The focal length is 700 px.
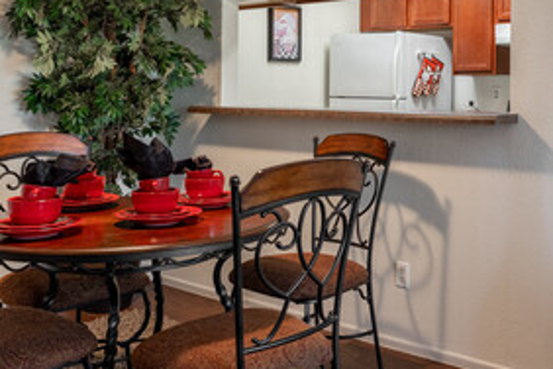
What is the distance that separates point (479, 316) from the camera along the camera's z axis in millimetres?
2924

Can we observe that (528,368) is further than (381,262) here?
No

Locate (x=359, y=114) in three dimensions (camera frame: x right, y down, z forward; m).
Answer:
(0.39, -0.32, 3.21)

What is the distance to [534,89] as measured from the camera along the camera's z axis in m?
2.64

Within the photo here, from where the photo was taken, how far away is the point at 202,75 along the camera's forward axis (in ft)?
14.0

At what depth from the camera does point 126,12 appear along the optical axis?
3.47 meters

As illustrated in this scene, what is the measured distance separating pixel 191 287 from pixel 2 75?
5.04 ft

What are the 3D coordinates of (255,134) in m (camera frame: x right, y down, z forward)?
(-0.10, -0.28, 3.87)

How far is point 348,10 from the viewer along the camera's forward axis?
525 centimetres

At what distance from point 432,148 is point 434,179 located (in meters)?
0.14

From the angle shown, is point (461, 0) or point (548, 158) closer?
point (548, 158)

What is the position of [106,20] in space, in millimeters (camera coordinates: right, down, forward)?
(-799, -797, 3486)

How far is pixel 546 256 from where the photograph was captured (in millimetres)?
2673

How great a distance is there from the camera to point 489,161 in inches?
111

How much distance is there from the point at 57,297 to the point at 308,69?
9.46ft

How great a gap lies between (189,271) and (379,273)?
140 centimetres

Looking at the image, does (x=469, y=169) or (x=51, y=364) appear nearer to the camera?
(x=51, y=364)

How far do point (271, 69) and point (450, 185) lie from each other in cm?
214

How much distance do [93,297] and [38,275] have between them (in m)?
0.22

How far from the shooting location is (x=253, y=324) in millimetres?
2118

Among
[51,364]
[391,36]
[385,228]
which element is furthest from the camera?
[391,36]

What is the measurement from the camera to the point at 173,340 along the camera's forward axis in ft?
6.77

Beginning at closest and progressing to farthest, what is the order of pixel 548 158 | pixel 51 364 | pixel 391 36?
pixel 51 364 → pixel 548 158 → pixel 391 36
